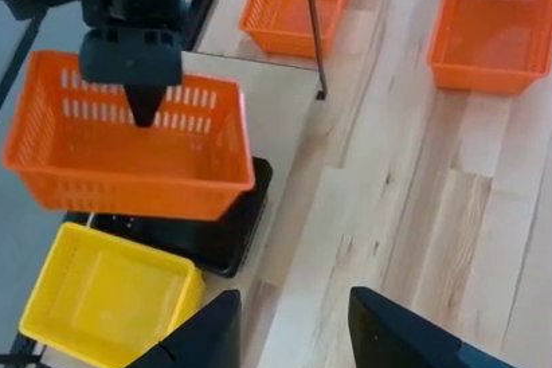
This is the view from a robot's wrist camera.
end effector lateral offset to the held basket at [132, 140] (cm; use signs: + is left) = 11.3
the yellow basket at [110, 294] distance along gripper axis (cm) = 30.7
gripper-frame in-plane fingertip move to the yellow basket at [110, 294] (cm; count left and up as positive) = [16.1, -16.0]
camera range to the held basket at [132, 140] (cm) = 36.2
